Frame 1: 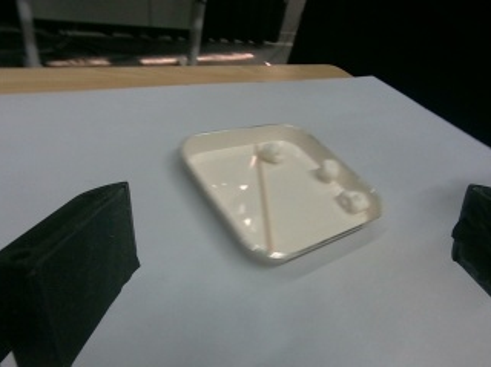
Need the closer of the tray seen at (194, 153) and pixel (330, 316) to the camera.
pixel (330, 316)

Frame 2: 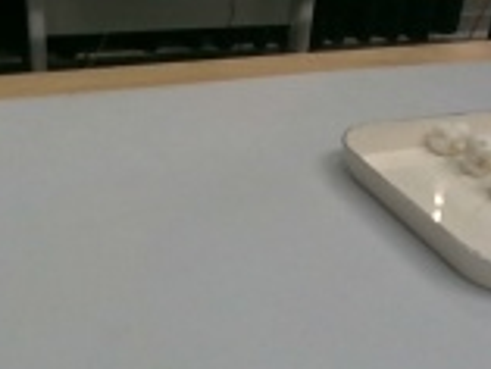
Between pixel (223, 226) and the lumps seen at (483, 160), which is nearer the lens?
pixel (223, 226)

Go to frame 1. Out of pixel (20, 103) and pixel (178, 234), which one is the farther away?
pixel (20, 103)

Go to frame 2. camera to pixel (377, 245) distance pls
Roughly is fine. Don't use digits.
thirty-three centimetres

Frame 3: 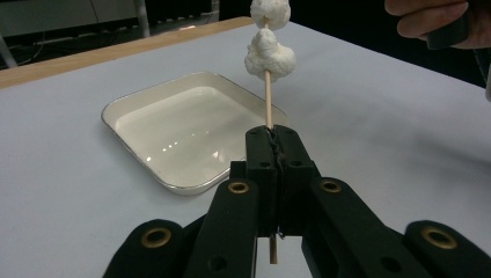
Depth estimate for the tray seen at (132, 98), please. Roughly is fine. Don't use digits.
twenty-seven centimetres

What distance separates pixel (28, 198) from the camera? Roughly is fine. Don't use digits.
nineteen centimetres

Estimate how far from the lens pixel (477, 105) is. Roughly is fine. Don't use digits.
thirty-seven centimetres

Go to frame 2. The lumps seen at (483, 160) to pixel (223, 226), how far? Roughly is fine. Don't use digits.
seventeen centimetres

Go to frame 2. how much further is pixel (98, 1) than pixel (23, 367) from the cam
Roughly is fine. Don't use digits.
one hundred fifty-three centimetres

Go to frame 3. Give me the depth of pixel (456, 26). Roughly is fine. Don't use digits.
seventeen centimetres

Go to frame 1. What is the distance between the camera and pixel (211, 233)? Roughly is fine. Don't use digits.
twenty-five centimetres

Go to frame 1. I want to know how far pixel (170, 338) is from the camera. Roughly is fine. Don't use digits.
nineteen centimetres

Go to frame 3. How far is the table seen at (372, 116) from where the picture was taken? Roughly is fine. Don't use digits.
thirty-two centimetres

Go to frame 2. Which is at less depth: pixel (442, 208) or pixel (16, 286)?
pixel (16, 286)

